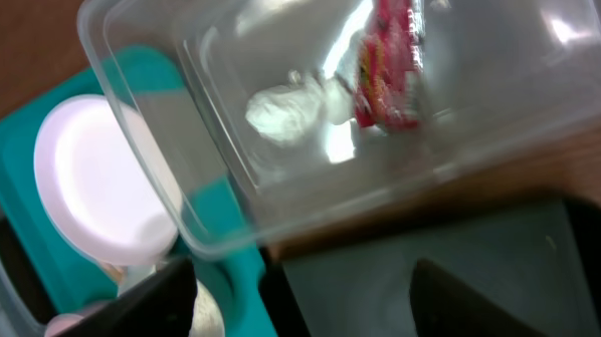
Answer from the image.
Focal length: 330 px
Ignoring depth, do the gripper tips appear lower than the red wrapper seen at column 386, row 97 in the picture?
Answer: Yes
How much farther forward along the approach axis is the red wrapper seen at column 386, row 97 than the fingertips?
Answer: 17 centimeters
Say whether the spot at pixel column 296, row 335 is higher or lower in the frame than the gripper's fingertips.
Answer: Lower
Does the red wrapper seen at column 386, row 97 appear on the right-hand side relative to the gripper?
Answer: Yes
